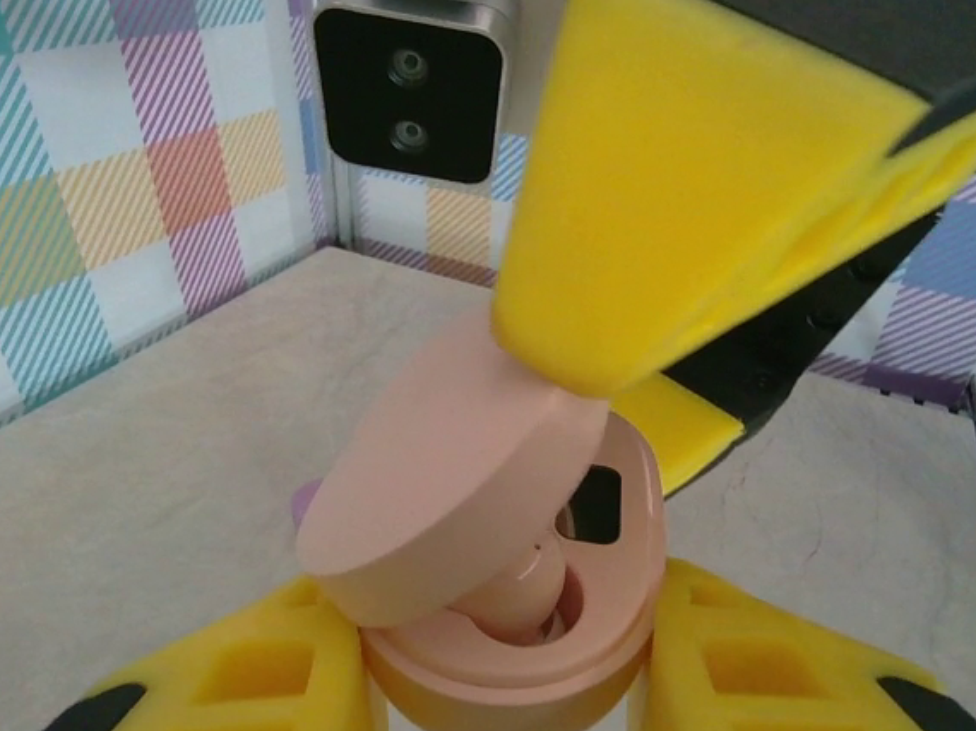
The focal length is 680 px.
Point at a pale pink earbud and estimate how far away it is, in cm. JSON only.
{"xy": [533, 600], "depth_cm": 7.6}
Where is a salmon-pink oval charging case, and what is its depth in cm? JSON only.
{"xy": [512, 695], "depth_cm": 6.9}
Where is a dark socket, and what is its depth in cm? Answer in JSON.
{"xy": [596, 504], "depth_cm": 9.0}
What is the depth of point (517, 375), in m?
0.070
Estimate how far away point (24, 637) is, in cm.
37.3
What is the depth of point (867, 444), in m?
0.555
